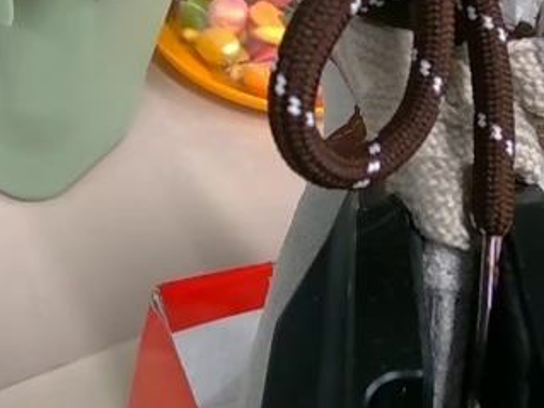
Say which is more distant from the camera: the point at <514, 207> or the point at <111, 139>.
[A] the point at <514, 207>
[B] the point at <111, 139>
[B] the point at <111, 139>

what is distance between the point at <14, 205> and the point at <329, 43>
[A] 1475 mm
[B] 702 mm
[C] 334 mm
[C] 334 mm

how far between the point at <133, 113> and the point at <171, 58>
[A] 341 mm
[B] 82 mm
[C] 168 mm
[B] 82 mm

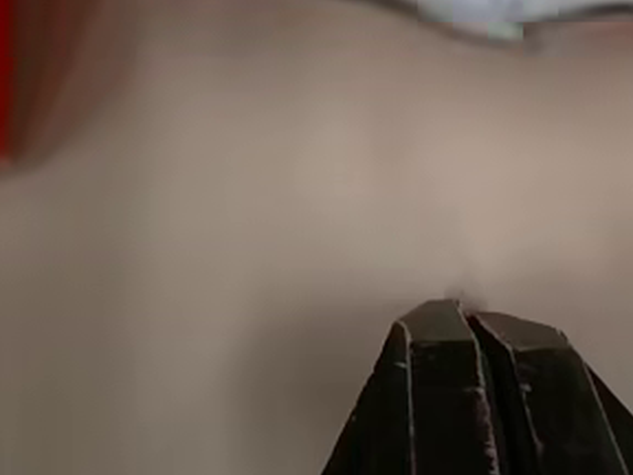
Say which is more distant from the camera: the point at <223, 218> or the point at <449, 410>.
[A] the point at <223, 218>
[B] the point at <449, 410>
[A] the point at <223, 218>

what is distance between the point at <565, 291> and the point at <132, 311>
[A] 55 mm
[B] 12 mm
[C] 25 mm
[A] 55 mm

how far between the point at <370, 234> and the point at <418, 253>
I need it in millimeters.
7 mm

